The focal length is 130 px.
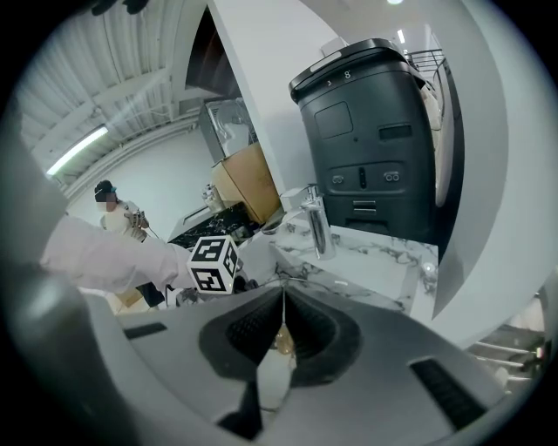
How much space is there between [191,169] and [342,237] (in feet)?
10.94

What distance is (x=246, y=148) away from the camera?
688 millimetres

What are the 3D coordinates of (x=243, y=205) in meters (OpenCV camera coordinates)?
(-0.253, -0.115, 0.816)

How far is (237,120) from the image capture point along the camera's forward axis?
4.086ft

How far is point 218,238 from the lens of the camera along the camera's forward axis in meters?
0.22

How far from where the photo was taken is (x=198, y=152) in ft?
8.16

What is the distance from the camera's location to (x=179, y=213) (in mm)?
2486

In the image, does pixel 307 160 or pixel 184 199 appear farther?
pixel 184 199

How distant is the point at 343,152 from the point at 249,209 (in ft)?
1.99

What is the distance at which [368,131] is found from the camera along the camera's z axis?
363 millimetres

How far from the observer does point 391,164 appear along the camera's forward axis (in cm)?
36.6

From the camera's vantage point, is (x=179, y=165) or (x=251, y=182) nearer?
(x=251, y=182)

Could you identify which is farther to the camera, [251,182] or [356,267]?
[251,182]

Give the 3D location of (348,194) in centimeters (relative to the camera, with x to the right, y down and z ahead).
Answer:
(29.4, -12.9, 55.4)

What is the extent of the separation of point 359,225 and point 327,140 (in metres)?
0.42

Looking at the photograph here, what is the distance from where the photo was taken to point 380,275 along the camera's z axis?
0.20 m

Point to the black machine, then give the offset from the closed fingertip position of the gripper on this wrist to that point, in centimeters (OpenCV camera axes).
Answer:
(374, 148), offset (33.5, -32.2, 27.4)

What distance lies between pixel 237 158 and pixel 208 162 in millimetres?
2695
